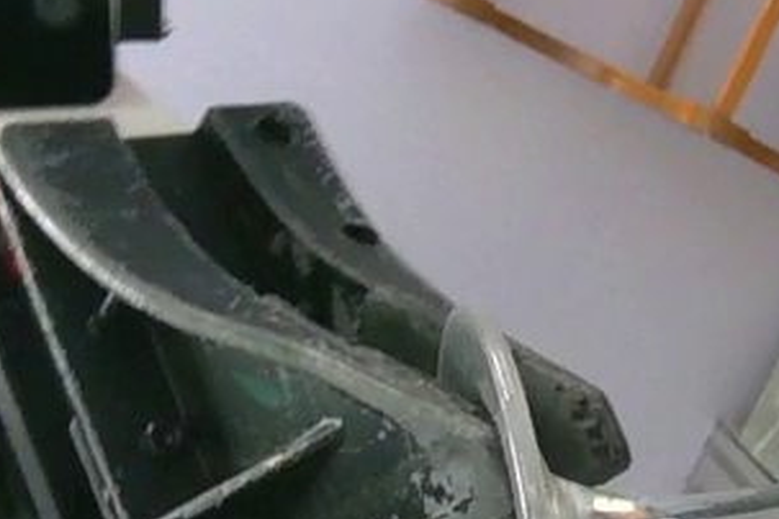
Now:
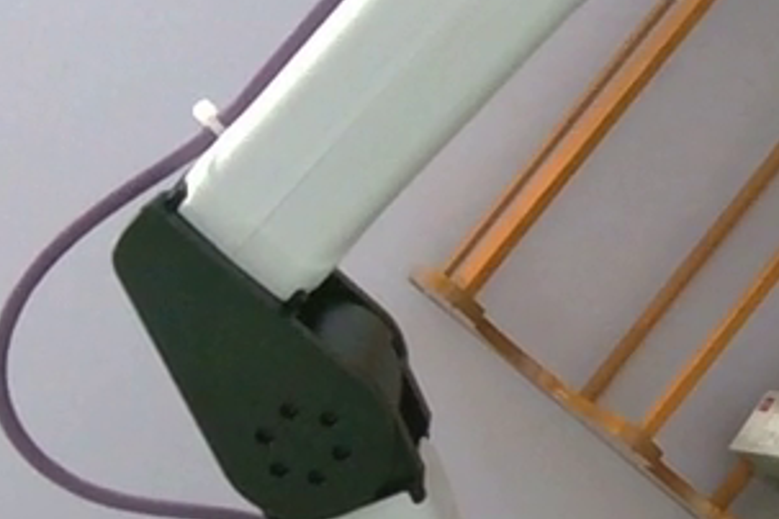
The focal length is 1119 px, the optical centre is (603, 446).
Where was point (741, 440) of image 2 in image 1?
out of view
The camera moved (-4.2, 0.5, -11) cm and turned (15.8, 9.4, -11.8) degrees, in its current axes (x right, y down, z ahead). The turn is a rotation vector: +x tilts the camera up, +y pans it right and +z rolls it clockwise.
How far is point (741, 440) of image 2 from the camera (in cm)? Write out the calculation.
Same point in image 1: out of view, so can't triangulate
Depth ≈ 81.0 cm
